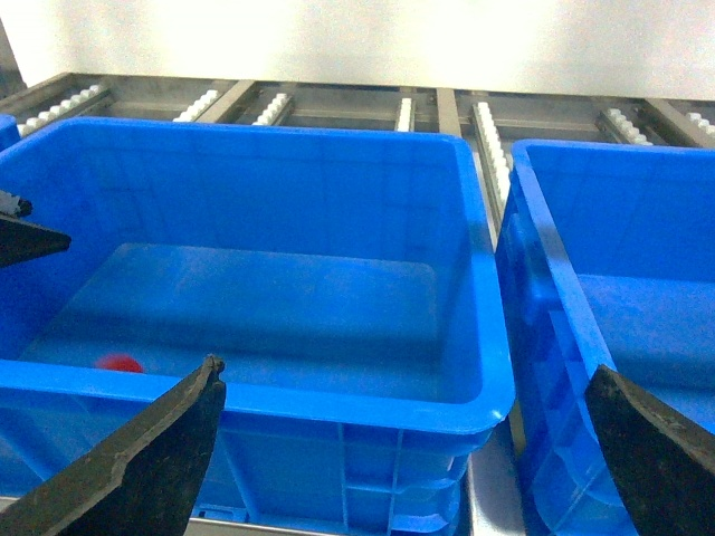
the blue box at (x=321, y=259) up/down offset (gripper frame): down by 7.0 in
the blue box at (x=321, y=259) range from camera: 21.1 in
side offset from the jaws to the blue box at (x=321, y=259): left by 2.7 in
